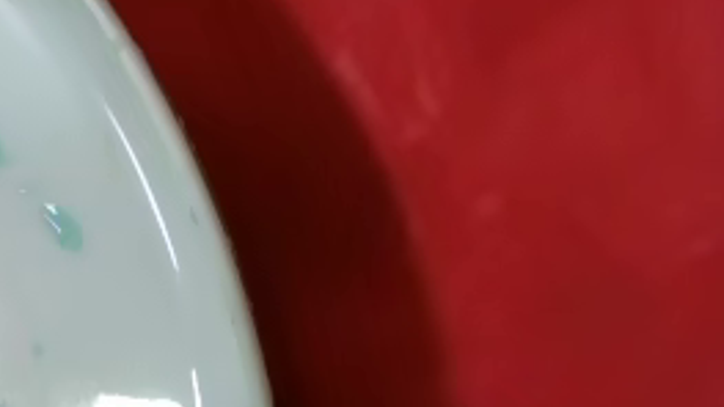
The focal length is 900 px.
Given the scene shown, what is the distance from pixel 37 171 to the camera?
10.0 cm

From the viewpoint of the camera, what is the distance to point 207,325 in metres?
0.10

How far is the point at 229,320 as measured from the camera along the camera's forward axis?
3.91 inches

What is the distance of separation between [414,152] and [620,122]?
20 millimetres

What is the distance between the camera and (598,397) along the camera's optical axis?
97 millimetres

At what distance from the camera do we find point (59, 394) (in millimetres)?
107

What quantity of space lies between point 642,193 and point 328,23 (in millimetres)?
36

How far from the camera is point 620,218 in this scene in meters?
0.09

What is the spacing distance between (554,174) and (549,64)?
0.01m

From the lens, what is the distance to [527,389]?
9.8 centimetres

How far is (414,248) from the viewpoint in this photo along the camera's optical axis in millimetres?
97

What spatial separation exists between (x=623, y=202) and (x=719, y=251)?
1.0 cm

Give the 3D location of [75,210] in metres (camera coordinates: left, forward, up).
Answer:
(0.033, 0.100, -0.001)

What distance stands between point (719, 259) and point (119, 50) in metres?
0.06

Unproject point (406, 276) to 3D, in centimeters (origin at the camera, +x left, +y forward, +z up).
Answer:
(-0.4, 9.8, -0.8)

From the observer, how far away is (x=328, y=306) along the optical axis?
10.0cm

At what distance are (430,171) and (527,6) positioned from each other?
1.9 centimetres

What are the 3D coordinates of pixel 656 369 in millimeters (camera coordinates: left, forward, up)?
(-30, 96, -17)
